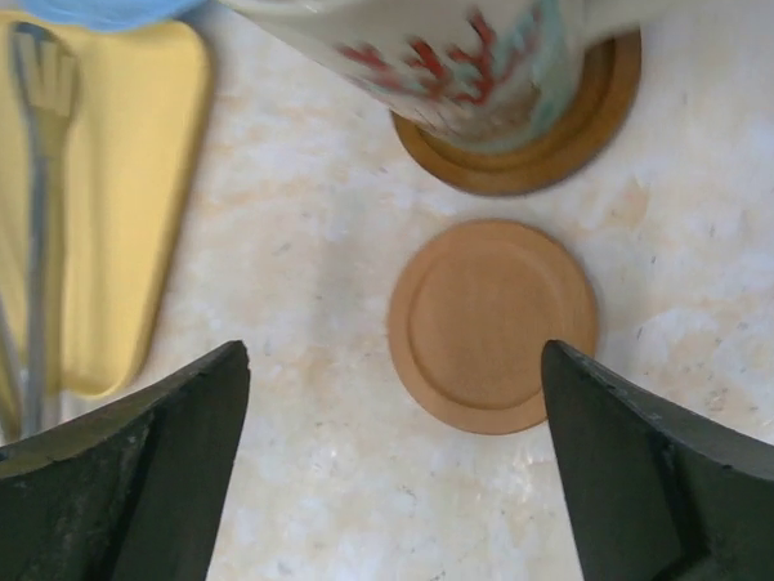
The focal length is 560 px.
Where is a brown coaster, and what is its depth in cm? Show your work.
Position in the image: (495, 296)
Opposite edges: (426, 408), (551, 240)
Size in the image = √((551 − 426)² + (408 − 240)²) = 209 px
True size ≈ 8.9 cm
Distance from the camera = focal length × true size ÷ size in the image = 560 × 8.9 ÷ 209 = 23.8 cm
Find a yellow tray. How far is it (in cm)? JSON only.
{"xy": [138, 126], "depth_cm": 33.1}
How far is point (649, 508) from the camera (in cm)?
8.5
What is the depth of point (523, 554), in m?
0.23
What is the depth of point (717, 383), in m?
0.20
